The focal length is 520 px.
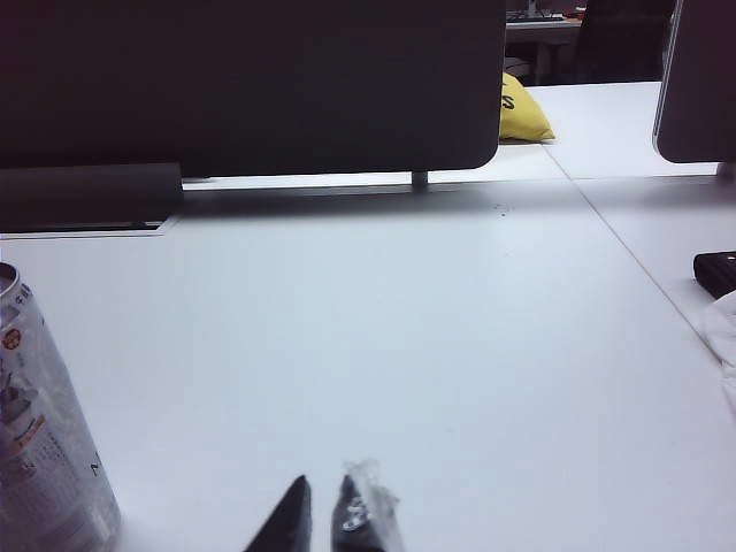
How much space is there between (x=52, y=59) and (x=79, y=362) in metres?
0.438

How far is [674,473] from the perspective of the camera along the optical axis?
278 millimetres

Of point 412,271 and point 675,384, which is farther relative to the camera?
point 412,271

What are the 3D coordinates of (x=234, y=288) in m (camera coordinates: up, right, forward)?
(-0.013, -0.130, 0.483)

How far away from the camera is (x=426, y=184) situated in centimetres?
70.6

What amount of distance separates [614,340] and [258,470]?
0.263 m

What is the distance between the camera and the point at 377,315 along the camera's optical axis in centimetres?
42.8

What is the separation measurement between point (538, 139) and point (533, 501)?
71.3 centimetres

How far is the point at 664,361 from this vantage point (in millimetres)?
359

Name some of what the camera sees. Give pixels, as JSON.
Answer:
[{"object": "can", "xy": [41, 450]}, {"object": "white cloth", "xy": [725, 345]}]

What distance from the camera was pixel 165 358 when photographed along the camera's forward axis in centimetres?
39.4

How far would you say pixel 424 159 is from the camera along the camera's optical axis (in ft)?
2.194

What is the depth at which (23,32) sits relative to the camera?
62.0 centimetres

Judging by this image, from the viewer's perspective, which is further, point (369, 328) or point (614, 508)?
point (369, 328)

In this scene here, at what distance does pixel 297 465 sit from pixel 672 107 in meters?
0.596

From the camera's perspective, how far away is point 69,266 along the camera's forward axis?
1.790ft

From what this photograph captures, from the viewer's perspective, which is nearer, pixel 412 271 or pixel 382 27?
pixel 412 271

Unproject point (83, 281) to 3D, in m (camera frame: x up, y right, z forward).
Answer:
(-0.007, -0.285, 0.515)
